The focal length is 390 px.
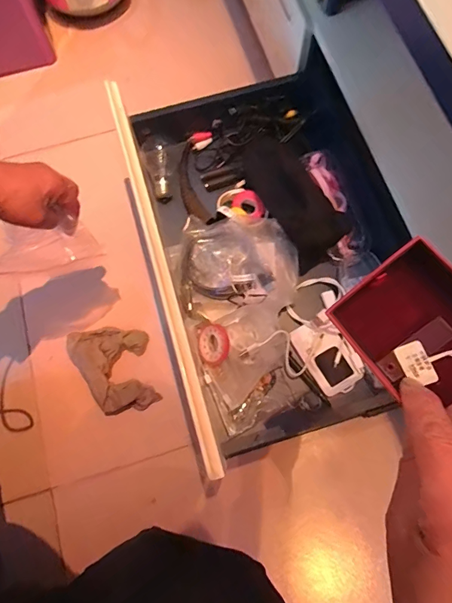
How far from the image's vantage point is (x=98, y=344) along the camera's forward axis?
1.998ft

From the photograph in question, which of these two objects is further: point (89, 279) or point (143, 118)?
point (89, 279)

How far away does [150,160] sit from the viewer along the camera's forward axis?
634 mm

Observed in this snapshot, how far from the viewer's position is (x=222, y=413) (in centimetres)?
51.8

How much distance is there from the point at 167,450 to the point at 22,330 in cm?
32.1

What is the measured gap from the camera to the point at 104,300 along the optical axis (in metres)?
0.682

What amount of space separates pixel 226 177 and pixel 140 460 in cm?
45.5

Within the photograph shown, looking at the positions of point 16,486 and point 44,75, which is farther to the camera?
point 44,75

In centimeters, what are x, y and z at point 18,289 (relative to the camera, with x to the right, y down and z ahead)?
(-34.9, -2.0, 66.3)

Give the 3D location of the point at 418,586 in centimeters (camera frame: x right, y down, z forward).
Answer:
(8.4, 12.4, 17.1)

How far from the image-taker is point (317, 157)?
594 millimetres

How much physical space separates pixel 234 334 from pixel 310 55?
423 millimetres

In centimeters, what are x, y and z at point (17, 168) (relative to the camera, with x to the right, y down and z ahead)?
(-21.2, -13.5, 40.1)

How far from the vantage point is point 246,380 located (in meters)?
0.511

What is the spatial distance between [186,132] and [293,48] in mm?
202

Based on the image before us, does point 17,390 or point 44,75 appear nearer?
point 17,390

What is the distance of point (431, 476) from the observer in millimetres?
175

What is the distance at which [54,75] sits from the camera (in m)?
0.799

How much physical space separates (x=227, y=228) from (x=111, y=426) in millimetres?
353

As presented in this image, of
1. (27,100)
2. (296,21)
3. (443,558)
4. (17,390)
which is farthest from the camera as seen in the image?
(27,100)

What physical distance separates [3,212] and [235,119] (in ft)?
1.209

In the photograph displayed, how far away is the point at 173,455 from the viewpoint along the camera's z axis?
1.957ft

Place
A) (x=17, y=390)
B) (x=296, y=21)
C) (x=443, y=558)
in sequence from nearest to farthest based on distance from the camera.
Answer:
1. (x=443, y=558)
2. (x=296, y=21)
3. (x=17, y=390)
